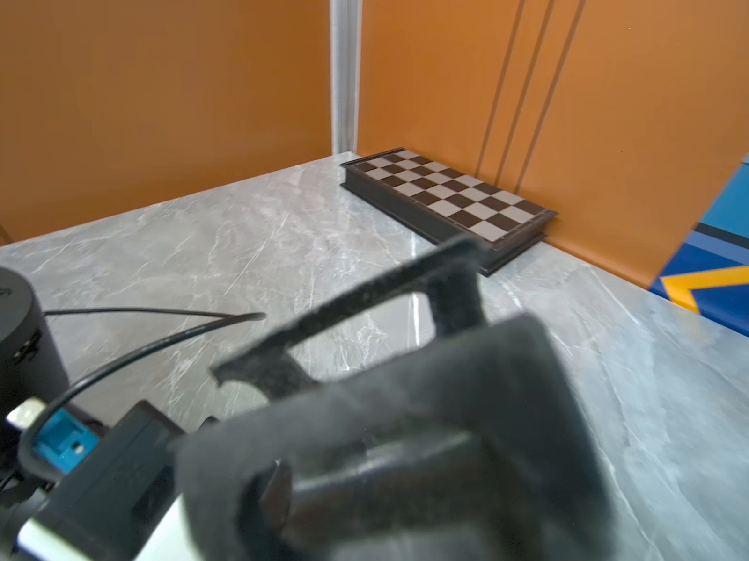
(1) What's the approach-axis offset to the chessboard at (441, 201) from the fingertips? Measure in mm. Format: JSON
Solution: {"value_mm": 398}
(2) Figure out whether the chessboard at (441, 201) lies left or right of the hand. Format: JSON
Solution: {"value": "right"}
